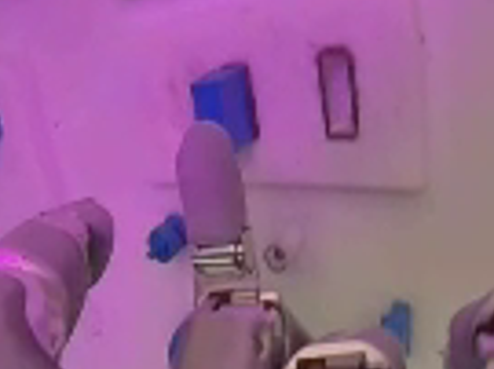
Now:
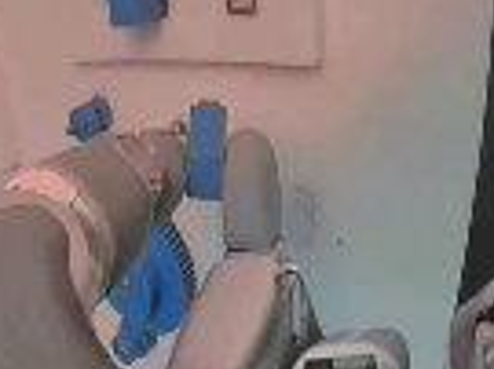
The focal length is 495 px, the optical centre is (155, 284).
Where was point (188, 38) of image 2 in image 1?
[281, 161]
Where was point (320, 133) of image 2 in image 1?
[422, 252]
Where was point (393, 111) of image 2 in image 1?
out of view
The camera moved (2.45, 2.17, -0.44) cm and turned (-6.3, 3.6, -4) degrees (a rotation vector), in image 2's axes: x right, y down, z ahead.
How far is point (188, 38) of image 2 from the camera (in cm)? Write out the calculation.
Same point in image 1: (281, 161)
Lens distortion: too large to triangulate
Depth ≈ 16.6 cm
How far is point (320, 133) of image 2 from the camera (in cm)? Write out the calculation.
Same point in image 1: (422, 252)
Lens distortion: too large to triangulate
Depth ≈ 16.0 cm
